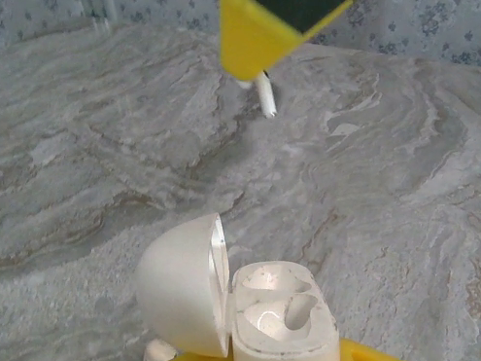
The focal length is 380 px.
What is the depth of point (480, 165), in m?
0.362
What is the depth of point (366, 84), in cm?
47.8
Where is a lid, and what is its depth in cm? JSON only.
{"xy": [183, 269], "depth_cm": 6.6}
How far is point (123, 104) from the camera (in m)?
0.429
